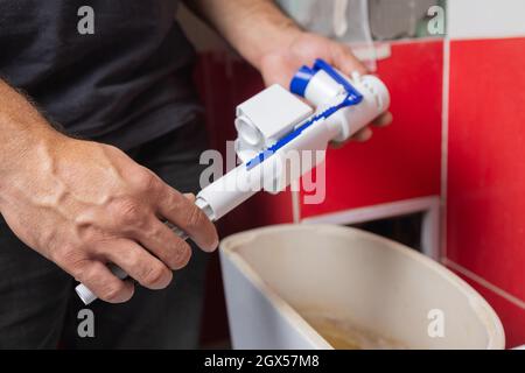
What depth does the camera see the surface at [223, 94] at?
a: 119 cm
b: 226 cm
a
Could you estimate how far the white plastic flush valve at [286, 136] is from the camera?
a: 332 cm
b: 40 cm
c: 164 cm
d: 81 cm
d
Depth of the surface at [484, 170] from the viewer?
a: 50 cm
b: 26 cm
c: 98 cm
c
